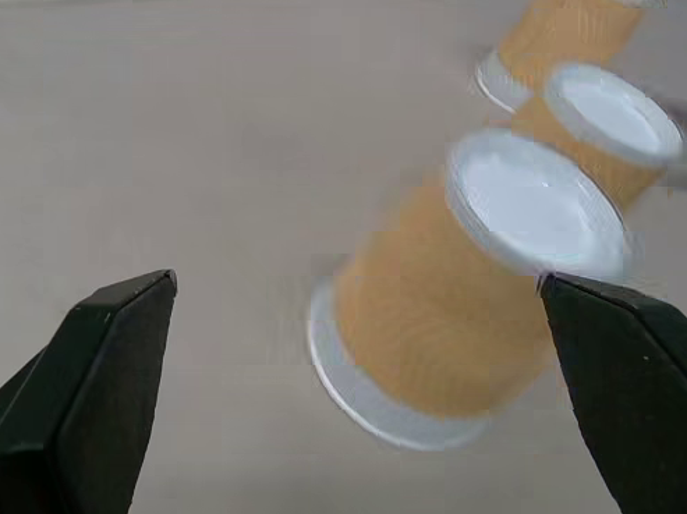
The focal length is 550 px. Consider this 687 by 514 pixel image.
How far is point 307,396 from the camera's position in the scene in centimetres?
17.6

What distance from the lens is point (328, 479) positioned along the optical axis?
160mm

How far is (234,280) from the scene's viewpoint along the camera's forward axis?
196 millimetres

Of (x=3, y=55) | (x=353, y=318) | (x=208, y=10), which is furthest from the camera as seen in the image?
(x=208, y=10)

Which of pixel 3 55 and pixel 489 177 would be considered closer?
pixel 489 177

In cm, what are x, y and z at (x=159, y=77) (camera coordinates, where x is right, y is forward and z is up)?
(-8.7, 25.5, 8.5)

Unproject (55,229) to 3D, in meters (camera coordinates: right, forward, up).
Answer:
(-0.099, 0.183, 0.010)

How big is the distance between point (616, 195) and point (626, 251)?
0.182 ft

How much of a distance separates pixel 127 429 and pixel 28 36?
0.239 metres

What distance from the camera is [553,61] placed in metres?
0.329

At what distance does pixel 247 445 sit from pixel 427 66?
0.277 meters

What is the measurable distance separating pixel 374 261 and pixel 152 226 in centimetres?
8.4

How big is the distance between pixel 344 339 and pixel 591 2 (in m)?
0.246

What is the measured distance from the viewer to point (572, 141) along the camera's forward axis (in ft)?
0.646

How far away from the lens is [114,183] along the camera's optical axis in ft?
0.673

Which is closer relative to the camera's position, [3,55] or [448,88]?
[3,55]

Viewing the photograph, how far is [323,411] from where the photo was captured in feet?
0.572

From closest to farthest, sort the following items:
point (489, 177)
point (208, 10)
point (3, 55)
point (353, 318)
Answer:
point (489, 177) < point (353, 318) < point (3, 55) < point (208, 10)

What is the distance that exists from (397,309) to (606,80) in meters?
0.128

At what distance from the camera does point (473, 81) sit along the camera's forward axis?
36.3 centimetres

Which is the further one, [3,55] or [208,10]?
[208,10]

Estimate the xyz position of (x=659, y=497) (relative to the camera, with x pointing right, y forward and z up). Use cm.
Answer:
(4.0, 7.2, -3.1)

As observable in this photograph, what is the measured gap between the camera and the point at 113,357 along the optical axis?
0.234ft
